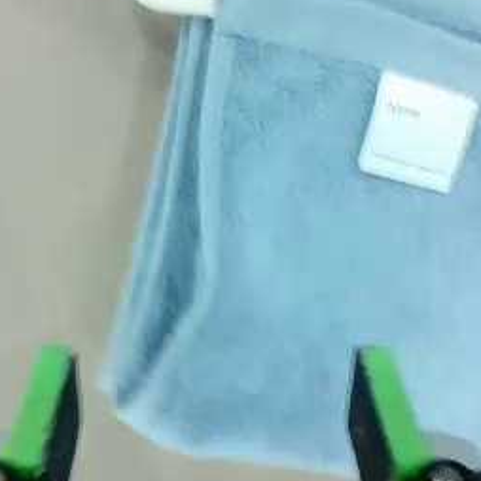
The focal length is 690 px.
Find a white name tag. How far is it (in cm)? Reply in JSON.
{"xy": [417, 135], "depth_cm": 20.6}
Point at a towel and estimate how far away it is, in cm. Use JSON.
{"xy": [283, 256], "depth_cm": 22.6}
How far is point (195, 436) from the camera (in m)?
0.233
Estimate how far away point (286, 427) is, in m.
0.240
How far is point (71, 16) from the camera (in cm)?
21.8
